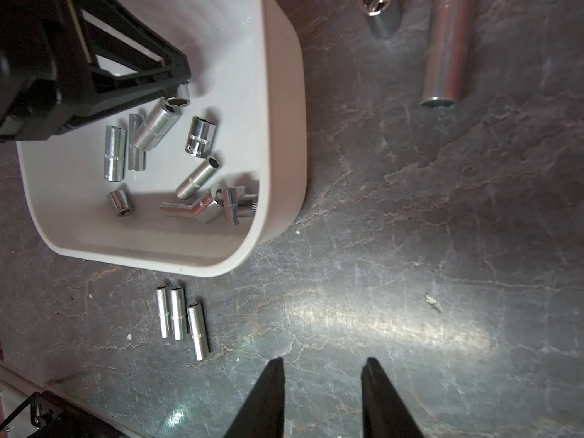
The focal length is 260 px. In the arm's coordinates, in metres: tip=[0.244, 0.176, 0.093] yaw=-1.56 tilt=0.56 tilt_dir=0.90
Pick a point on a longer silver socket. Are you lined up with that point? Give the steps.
Longer silver socket: pixel (113, 168)
Going straight down, the gripper lands at: (377, 295)
Gap right in the image ≈ -0.257 m
Gap up in the image ≈ 0.083 m
Image right, in the arm's axes = (cos(yaw), sin(yaw)) = (cos(-1.56), sin(-1.56)) = (0.011, -1.000)
Image up, in the arm's axes = (-sin(yaw), cos(yaw)) = (1.000, 0.011)
Move = gap right * image right + gap up * image up = -0.257 * (0.011, -1.000) + 0.083 * (1.000, 0.011) = (0.080, 0.258) m
Goal = tip + move = (0.244, 0.176) + (0.080, 0.258) = (0.324, 0.434) m
Distance to move = sqrt(0.080^2 + 0.258^2) = 0.270 m
Lined up (within 0.02 m)? 0.270 >= 0.02, so no
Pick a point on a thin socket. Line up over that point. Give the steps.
Thin socket: pixel (198, 333)
Going straight down, the gripper lands at: (377, 295)
Gap right in the image ≈ -0.159 m
Gap up in the image ≈ -0.057 m
Image right, in the arm's axes = (cos(yaw), sin(yaw)) = (cos(-1.56), sin(-1.56)) = (0.011, -1.000)
Image up, in the arm's axes = (-sin(yaw), cos(yaw)) = (1.000, 0.011)
Move = gap right * image right + gap up * image up = -0.159 * (0.011, -1.000) + (-0.057) * (1.000, 0.011) = (-0.059, 0.158) m
Goal = tip + move = (0.244, 0.176) + (-0.059, 0.158) = (0.185, 0.334) m
Distance to move = sqrt((-0.059)^2 + 0.158^2) = 0.169 m
Lined up before moving (within 0.02 m)? 0.169 >= 0.02, so no
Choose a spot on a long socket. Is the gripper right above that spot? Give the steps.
Long socket: pixel (178, 292)
Going straight down, the gripper lands at: (377, 295)
Gap right in the image ≈ -0.184 m
Gap up in the image ≈ -0.025 m
Image right, in the arm's axes = (cos(yaw), sin(yaw)) = (cos(-1.56), sin(-1.56)) = (0.011, -1.000)
Image up, in the arm's axes = (-sin(yaw), cos(yaw)) = (1.000, 0.011)
Move = gap right * image right + gap up * image up = -0.184 * (0.011, -1.000) + (-0.025) * (1.000, 0.011) = (-0.027, 0.184) m
Goal = tip + move = (0.244, 0.176) + (-0.027, 0.184) = (0.217, 0.360) m
Distance to move = sqrt((-0.027)^2 + 0.184^2) = 0.186 m
Lined up (within 0.02 m)? 0.186 >= 0.02, so no
